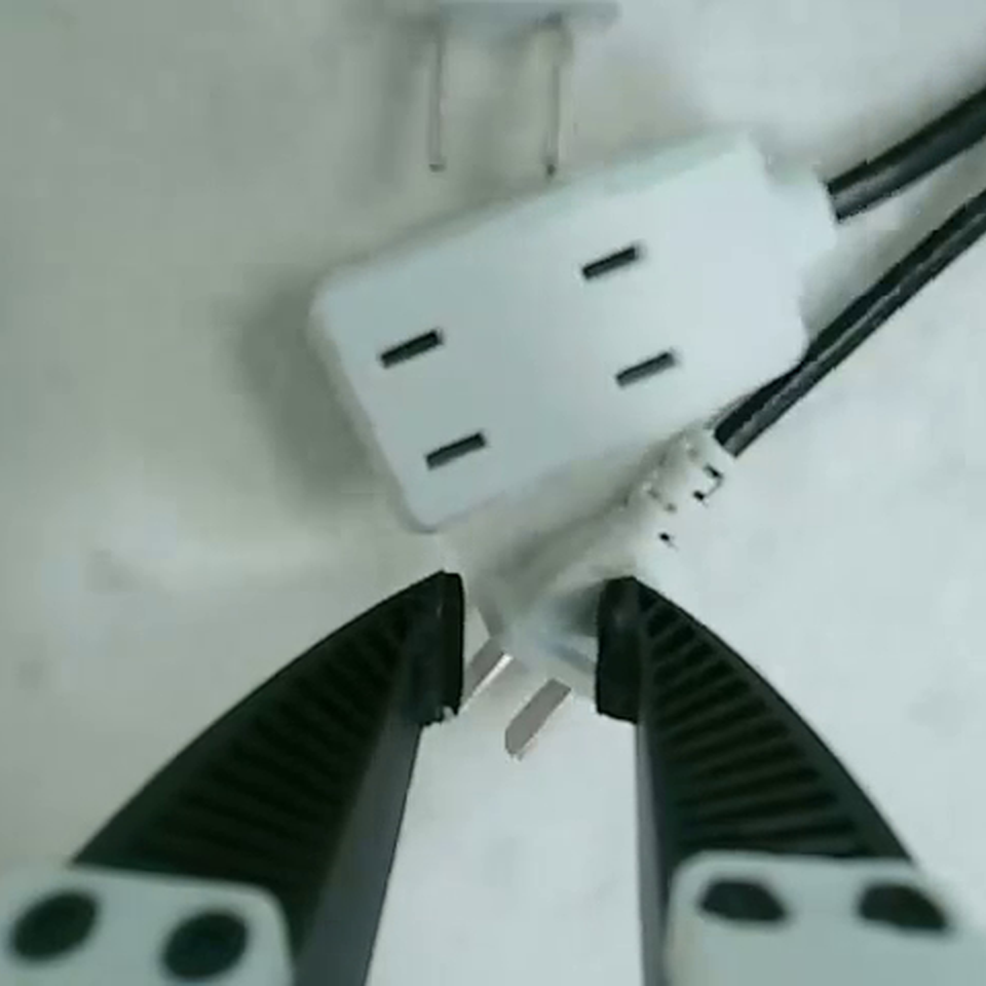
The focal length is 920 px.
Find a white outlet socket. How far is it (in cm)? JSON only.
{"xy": [549, 327], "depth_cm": 9.4}
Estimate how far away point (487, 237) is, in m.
0.091
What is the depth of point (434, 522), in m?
0.103
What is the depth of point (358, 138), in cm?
10.6
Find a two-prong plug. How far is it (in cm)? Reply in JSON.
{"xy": [553, 592], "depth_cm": 12.9}
